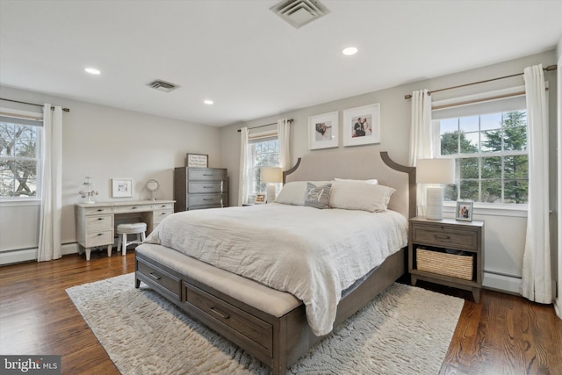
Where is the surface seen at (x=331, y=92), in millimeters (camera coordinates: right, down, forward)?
(711, -1336, 3693)

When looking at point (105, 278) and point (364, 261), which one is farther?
point (105, 278)

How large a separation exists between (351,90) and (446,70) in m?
1.10

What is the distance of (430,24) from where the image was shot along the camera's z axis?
2078 millimetres

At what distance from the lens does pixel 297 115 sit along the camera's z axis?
14.9 feet

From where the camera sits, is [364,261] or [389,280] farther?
[389,280]

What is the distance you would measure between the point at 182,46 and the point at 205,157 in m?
3.39

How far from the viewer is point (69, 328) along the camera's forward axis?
2.02 metres

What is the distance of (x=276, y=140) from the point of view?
5000 millimetres

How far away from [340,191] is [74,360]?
8.95 feet

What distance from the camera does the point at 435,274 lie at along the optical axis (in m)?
2.64

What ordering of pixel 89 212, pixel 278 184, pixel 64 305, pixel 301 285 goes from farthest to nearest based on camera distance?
pixel 278 184 > pixel 89 212 > pixel 64 305 > pixel 301 285

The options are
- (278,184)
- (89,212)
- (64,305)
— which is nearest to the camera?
(64,305)

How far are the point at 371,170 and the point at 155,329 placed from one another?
116 inches

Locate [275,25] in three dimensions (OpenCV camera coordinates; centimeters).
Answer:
(-5, -130, 211)

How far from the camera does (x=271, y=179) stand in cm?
445

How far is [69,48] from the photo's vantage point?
246cm

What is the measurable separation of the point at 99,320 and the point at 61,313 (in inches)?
17.0

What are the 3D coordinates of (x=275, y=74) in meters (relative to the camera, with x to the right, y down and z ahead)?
(-0.07, -1.32, 3.06)

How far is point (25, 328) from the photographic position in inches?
78.4

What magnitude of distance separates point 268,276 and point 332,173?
97.3 inches

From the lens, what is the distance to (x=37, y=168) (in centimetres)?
384

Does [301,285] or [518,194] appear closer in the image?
[301,285]
